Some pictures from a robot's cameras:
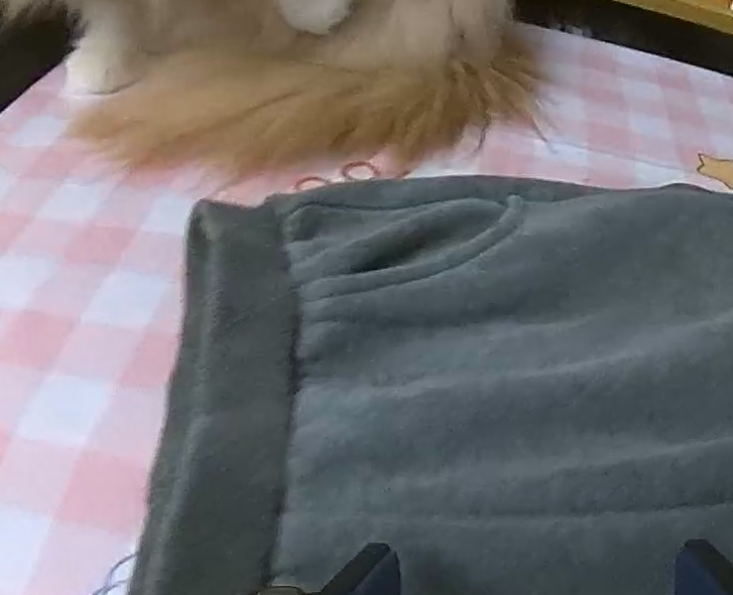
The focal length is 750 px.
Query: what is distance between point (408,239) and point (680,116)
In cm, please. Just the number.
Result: 25
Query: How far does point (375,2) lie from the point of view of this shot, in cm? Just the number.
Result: 35
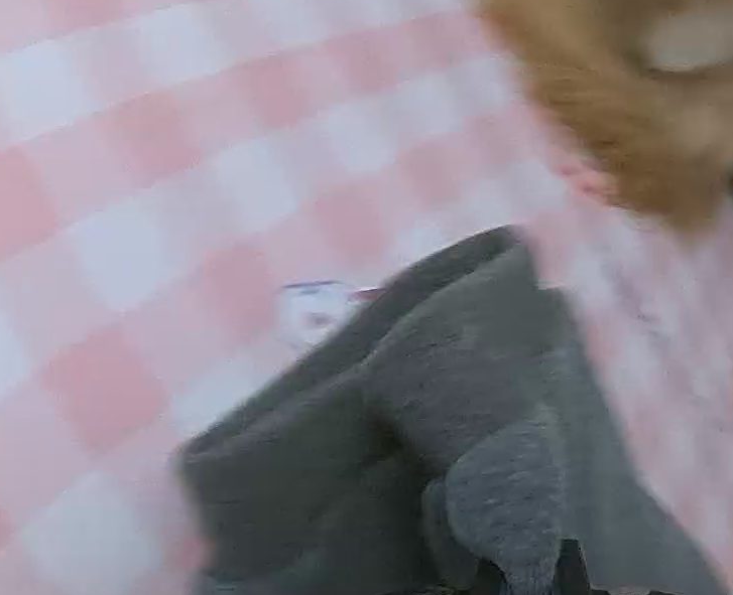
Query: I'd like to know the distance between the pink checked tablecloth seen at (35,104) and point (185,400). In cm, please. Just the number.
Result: 8
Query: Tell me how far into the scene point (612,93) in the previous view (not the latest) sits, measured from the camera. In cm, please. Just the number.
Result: 42
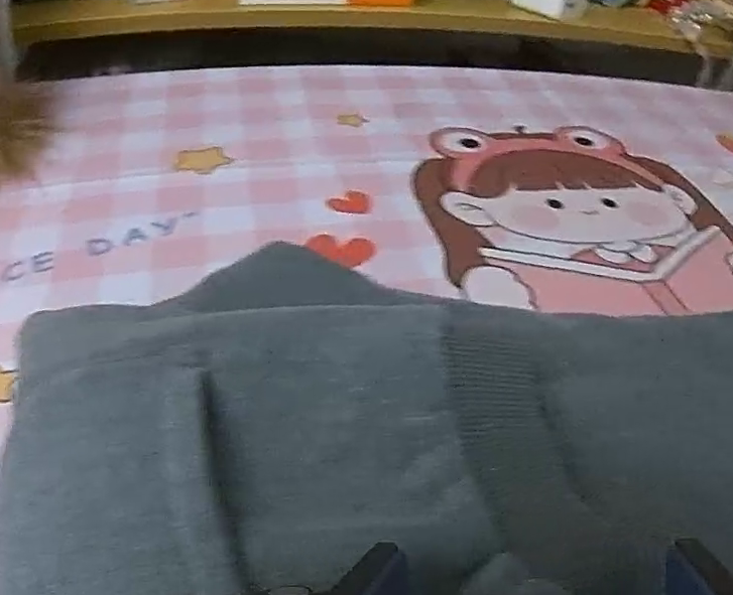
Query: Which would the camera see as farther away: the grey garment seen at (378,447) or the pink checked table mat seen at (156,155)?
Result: pink checked table mat
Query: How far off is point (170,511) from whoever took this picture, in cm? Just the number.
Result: 17
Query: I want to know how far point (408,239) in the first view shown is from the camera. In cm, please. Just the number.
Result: 26
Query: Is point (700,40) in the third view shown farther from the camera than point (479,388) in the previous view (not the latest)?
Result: Yes
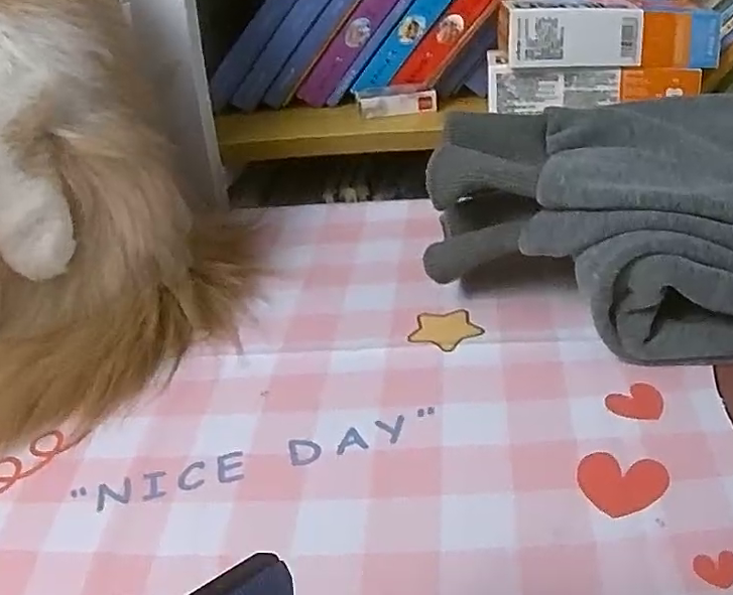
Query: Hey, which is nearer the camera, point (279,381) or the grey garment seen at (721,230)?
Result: grey garment seen at (721,230)
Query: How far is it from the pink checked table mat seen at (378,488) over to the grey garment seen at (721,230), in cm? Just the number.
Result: 17
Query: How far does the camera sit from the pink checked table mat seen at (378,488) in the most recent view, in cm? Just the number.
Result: 27
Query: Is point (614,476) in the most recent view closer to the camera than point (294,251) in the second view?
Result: No
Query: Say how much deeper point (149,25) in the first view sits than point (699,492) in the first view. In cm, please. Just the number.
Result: 18
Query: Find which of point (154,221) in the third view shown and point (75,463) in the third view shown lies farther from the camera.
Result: point (154,221) in the third view shown
